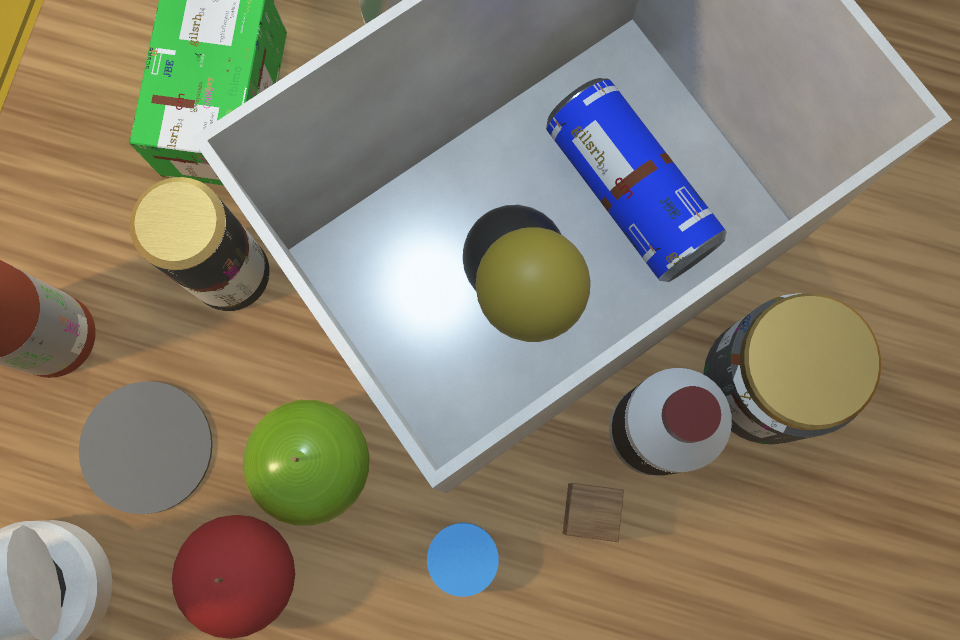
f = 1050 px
the bottle near [671, 423] camera range (cm): 56.7
camera-to-can near [199, 243] distance (cm): 57.7
est. distance the jar near [795, 368] to the ball near [533, 284] (cm): 15.7
